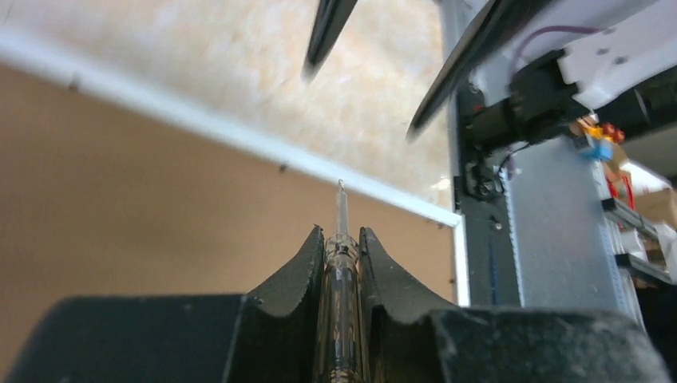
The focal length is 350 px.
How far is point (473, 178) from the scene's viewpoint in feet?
1.515

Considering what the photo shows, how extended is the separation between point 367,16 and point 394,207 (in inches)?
10.40

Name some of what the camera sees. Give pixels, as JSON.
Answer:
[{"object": "clear-handled screwdriver", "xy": [342, 271]}]

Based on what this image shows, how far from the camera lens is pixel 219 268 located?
0.741ft

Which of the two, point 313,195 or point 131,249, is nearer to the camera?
point 131,249

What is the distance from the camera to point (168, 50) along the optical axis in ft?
0.878

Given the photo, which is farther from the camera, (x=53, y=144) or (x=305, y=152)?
(x=305, y=152)

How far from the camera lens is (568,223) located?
24.42 inches

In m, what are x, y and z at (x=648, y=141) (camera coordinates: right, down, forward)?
(3.032, -0.498, 3.394)

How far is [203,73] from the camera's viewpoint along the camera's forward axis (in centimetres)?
28.0

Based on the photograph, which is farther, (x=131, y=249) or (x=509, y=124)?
(x=509, y=124)

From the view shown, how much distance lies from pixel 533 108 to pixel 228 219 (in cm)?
36.1

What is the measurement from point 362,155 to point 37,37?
26.6cm

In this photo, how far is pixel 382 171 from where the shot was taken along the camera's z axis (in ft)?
1.225

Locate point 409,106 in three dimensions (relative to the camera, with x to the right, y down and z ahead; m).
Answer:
(0.083, -0.109, 0.440)

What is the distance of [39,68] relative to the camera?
0.212 meters

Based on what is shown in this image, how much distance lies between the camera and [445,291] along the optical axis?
0.350 meters

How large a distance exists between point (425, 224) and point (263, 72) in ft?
0.721
